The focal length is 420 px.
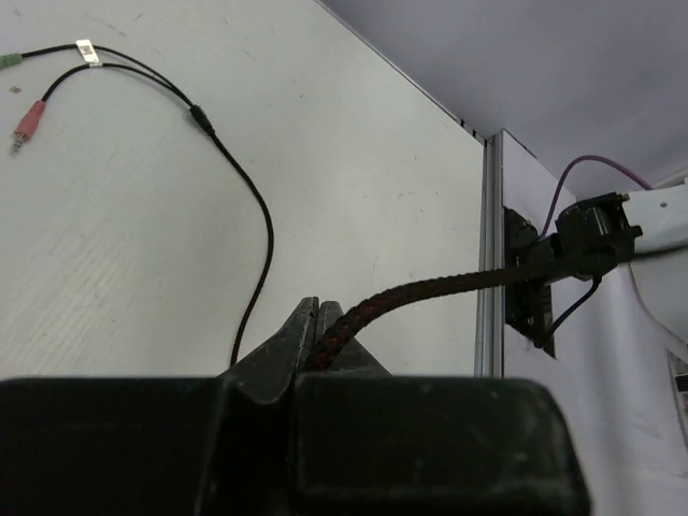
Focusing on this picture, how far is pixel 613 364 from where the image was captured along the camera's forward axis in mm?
668

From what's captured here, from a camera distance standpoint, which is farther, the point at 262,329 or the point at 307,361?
the point at 262,329

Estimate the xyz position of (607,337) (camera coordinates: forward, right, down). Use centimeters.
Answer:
(69.6, 45.3, 12.5)

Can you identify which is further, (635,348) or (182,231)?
(635,348)

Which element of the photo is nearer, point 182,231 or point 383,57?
point 182,231

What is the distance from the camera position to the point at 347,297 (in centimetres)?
40.0

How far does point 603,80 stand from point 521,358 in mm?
460

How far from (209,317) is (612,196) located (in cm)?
46.5

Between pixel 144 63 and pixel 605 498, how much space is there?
700mm

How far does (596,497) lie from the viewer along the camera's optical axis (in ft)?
1.662

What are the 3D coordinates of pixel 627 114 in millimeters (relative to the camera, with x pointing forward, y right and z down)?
(682, 476, -241)

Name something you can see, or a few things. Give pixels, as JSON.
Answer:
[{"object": "cord", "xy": [430, 288]}]

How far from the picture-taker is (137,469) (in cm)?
3.1

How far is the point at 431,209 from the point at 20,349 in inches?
17.29

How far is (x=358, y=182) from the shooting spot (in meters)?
0.473

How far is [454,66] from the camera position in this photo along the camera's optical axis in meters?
0.672

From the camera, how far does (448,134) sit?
2.098ft

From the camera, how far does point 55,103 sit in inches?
12.17
